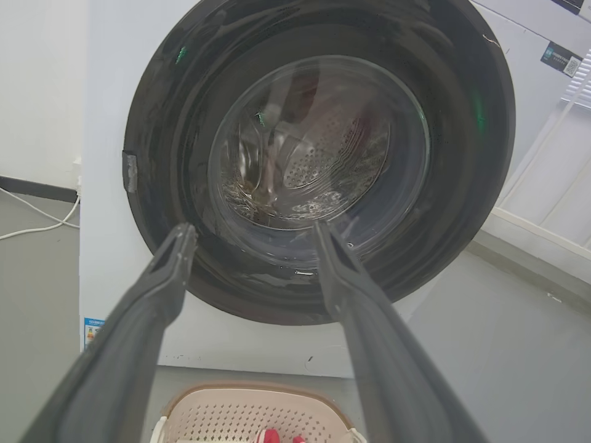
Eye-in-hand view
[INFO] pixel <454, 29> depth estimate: 32.8cm.
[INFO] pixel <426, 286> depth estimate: 59.2cm.
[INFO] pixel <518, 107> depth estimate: 44.6cm.
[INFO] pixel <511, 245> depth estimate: 161.4cm.
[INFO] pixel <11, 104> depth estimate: 77.0cm.
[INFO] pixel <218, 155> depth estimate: 39.3cm.
